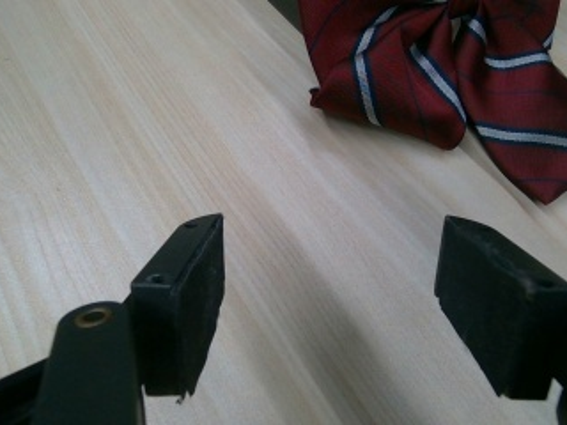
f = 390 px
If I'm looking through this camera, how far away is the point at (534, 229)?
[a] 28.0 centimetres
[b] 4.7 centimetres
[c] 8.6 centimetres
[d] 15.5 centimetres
d

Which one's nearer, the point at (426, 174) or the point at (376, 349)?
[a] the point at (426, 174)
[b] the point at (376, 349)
b

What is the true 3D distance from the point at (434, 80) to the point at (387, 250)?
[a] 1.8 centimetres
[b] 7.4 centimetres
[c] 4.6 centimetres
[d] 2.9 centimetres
b

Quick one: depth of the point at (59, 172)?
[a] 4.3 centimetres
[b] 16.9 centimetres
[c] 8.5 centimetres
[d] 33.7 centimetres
b

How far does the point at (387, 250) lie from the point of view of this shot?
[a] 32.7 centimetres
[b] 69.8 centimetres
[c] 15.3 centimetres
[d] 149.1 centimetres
c

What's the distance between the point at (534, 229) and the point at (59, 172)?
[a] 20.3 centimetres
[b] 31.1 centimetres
a

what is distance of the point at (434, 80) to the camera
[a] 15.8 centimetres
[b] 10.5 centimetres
a

